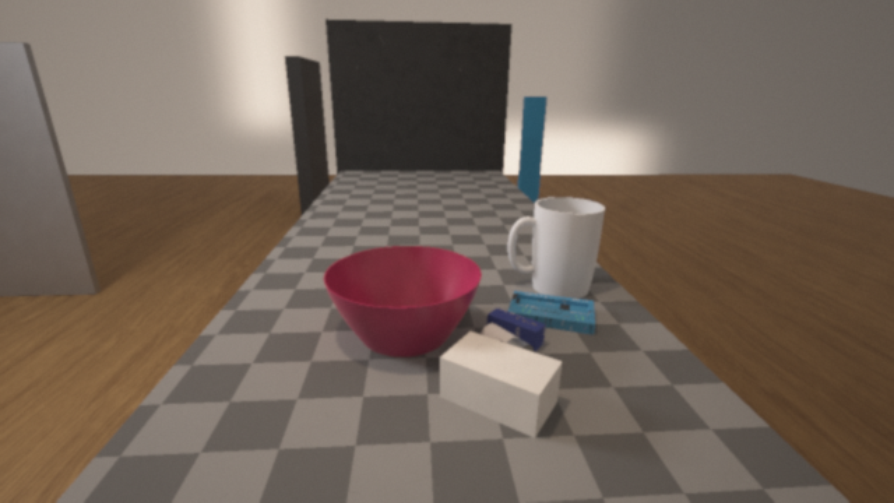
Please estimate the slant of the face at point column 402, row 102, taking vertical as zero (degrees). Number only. 0
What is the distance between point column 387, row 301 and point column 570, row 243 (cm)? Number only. 23
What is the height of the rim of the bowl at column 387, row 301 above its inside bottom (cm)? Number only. 7
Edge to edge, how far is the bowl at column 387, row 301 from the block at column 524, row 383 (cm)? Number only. 2
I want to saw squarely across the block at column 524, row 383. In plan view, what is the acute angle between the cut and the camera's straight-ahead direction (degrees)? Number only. 33
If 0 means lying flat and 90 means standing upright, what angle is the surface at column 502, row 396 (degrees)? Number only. 90
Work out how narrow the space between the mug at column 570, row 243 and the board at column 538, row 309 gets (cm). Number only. 2
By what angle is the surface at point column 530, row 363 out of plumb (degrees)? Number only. 90
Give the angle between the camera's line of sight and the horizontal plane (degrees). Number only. 20
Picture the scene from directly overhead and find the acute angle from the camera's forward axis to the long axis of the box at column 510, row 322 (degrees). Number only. 52
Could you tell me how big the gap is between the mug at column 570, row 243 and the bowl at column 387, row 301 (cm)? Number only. 9
